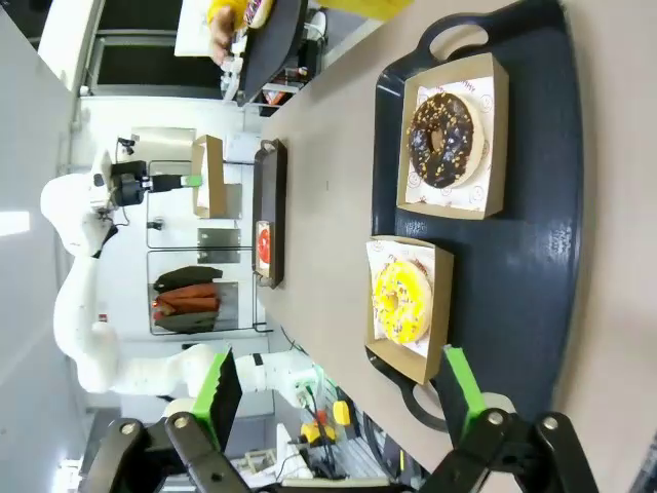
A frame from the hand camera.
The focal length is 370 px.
Question: Which lies at a shorter distance from the camera: the spot at <127, 231> or the spot at <520, 165>? Reply in plain English.
Answer: The spot at <520, 165> is closer.

Question: Which of the spot at <327, 81> and the spot at <256, 423> is the camera farther from? Reply in plain English.
Answer: The spot at <256, 423> is further away.

Question: Report the point-to-point distance between the spot at <127, 231> and the spot at <327, 81>. Reply in plain English.
Answer: Somewhere around 4.03 meters.

Question: The spot at <41, 388> vs the spot at <210, 81>: is the first one farther from the camera? Yes or no?
Answer: No.

